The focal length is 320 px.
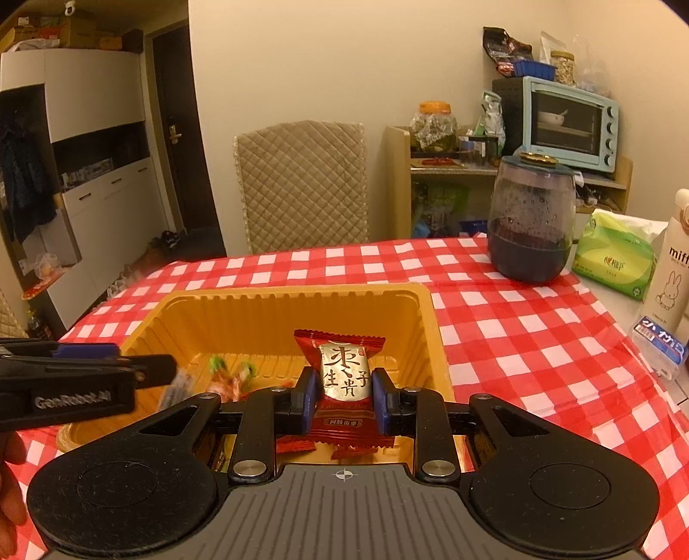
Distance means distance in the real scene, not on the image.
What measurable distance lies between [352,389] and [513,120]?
1136mm

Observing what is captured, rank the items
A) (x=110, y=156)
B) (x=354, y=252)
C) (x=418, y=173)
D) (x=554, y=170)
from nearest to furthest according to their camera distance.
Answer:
1. (x=554, y=170)
2. (x=354, y=252)
3. (x=418, y=173)
4. (x=110, y=156)

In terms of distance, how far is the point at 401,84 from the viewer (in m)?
1.018

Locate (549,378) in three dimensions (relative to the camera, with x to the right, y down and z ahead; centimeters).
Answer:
(19.2, 7.5, 25.0)

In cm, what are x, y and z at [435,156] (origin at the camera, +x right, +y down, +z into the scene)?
(30.1, -46.6, 96.4)

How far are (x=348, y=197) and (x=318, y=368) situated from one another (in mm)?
965

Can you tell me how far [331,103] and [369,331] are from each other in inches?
42.74

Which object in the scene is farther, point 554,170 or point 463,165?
point 463,165

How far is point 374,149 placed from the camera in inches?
45.31

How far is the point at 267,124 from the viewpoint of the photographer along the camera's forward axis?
110.2 cm

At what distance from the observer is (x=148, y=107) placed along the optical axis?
7.100 feet

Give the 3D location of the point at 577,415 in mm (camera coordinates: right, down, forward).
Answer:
(200, 100, 209)

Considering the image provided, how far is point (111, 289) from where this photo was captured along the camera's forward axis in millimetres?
1890

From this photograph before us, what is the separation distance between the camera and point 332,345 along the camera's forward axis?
147 millimetres

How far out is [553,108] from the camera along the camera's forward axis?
779mm

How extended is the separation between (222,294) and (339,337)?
196 millimetres

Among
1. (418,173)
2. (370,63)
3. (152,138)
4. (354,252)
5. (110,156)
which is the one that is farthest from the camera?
(152,138)

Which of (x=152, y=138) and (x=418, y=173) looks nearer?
(x=418, y=173)

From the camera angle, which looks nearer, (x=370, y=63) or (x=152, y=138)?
(x=370, y=63)

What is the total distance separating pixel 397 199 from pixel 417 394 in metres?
1.002

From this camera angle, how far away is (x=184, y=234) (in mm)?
2910

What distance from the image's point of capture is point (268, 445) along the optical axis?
6.5 cm

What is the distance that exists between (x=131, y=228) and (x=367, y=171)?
2.124 metres
